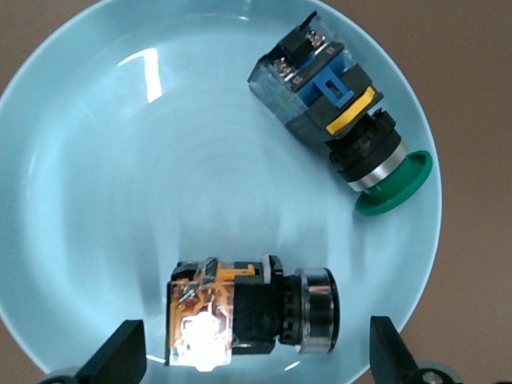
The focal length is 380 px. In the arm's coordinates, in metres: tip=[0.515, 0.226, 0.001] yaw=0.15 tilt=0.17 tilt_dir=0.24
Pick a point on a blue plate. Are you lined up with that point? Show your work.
Blue plate: at (85, 198)
Going straight down, the gripper lands at: (259, 326)
Offset right in the image ≈ -0.071 m
Offset up in the image ≈ 0.057 m
Image right, in the arm's axes = (cos(yaw), sin(yaw)) = (cos(0.15), sin(0.15)) = (0.989, 0.149)
Image up, in the arm's axes = (-sin(yaw), cos(yaw)) = (-0.149, 0.989)
Move = offset right × image right + offset up × image up = -0.071 × (0.989, 0.149) + 0.057 × (-0.149, 0.989) = (-0.079, 0.046) m
New position = tip + move = (0.515, 0.226) + (-0.079, 0.046) = (0.436, 0.272) m
Length of the move = √((-0.079)² + 0.046²) = 0.091 m
Lined up (within 0.02 m)? 0.091 ≥ 0.02, so no
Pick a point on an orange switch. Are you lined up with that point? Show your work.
Orange switch: at (252, 311)
Going straight down, the gripper lands at: (259, 326)
Offset right in the image ≈ -0.004 m
Offset up in the image ≈ 0.013 m
Image right, in the arm's axes = (cos(yaw), sin(yaw)) = (cos(0.15), sin(0.15)) = (0.989, 0.149)
Image up, in the arm's axes = (-sin(yaw), cos(yaw)) = (-0.149, 0.989)
Move = offset right × image right + offset up × image up = -0.004 × (0.989, 0.149) + 0.013 × (-0.149, 0.989) = (-0.006, 0.012) m
New position = tip + move = (0.515, 0.226) + (-0.006, 0.012) = (0.509, 0.238) m
Length of the move = √((-0.006)² + 0.012²) = 0.013 m
Lined up (within 0.02 m)? 0.013 < 0.02, so yes
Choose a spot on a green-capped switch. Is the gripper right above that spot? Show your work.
Green-capped switch: at (345, 119)
Going straight down, the gripper lands at: (259, 326)
Offset right in the image ≈ 0.031 m
Offset up in the image ≈ 0.086 m
Image right, in the arm's axes = (cos(yaw), sin(yaw)) = (cos(0.15), sin(0.15)) = (0.989, 0.149)
Image up, in the arm's axes = (-sin(yaw), cos(yaw)) = (-0.149, 0.989)
Move = offset right × image right + offset up × image up = 0.031 × (0.989, 0.149) + 0.086 × (-0.149, 0.989) = (0.018, 0.090) m
New position = tip + move = (0.515, 0.226) + (0.018, 0.090) = (0.533, 0.316) m
Length of the move = √(0.018² + 0.090²) = 0.092 m
Lined up (within 0.02 m)? 0.092 ≥ 0.02, so no
